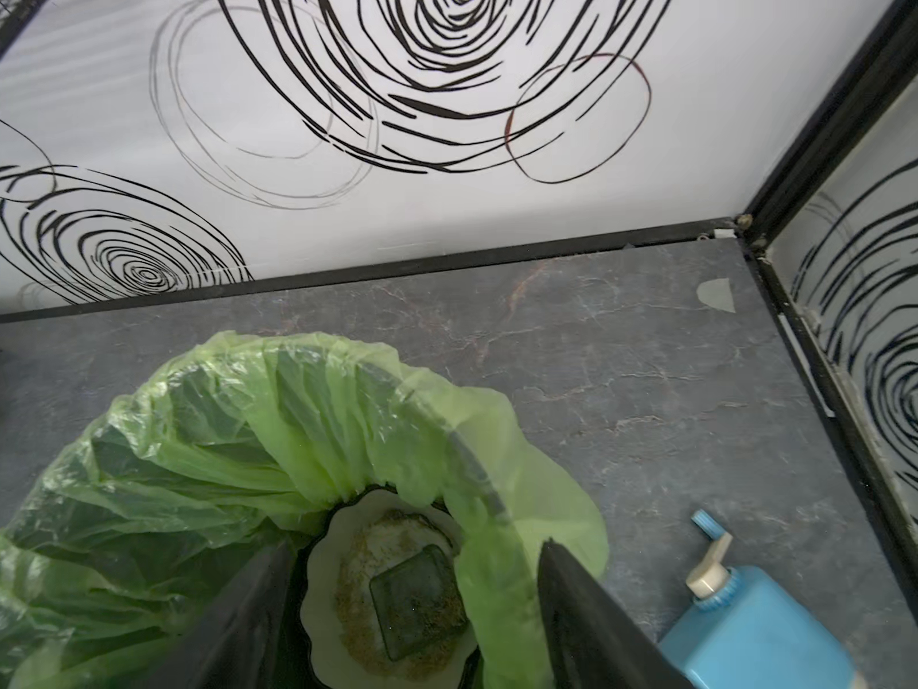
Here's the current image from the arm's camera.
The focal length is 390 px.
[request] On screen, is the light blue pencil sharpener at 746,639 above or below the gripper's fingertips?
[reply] Below.
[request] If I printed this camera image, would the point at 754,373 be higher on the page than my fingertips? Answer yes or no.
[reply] Yes.
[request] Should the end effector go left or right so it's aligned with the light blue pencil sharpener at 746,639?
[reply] right
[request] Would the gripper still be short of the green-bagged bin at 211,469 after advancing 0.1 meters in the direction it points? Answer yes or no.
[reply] No.
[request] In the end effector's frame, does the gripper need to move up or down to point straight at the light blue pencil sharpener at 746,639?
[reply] down
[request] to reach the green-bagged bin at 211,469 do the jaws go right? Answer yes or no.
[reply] No.
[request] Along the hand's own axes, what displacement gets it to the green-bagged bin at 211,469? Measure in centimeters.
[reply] 9.6 left / 4.3 down / 7.4 forward
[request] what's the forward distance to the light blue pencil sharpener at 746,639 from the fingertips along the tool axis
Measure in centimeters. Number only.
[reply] 6.8
